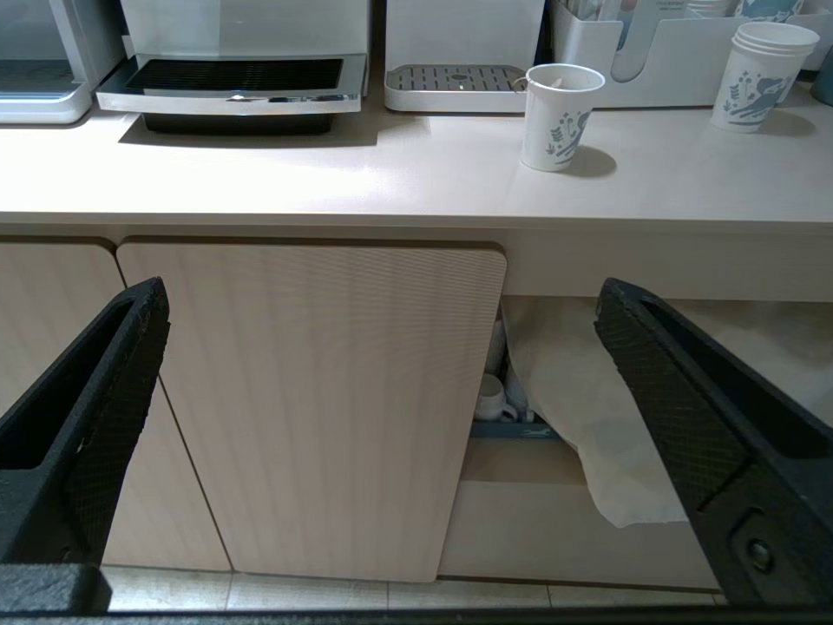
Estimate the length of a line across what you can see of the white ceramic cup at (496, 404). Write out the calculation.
Physical size ≈ 6.9 cm
Opposite edges: (496, 378), (496, 420)
Size in pixels = 420 − 378 = 42 px
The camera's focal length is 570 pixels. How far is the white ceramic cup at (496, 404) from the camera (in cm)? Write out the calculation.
Distance from the camera = focal length × physical size ÷ size in pixels = 570 × 6.9 ÷ 42 = 93.6 cm
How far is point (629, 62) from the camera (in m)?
0.668
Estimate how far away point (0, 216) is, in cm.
58.3
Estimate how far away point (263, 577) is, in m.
1.173
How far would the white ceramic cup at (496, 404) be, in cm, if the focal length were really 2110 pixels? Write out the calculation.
Distance from the camera = focal length × physical size ÷ size in pixels = 2110 × 6.9 ÷ 42 = 346.6 cm
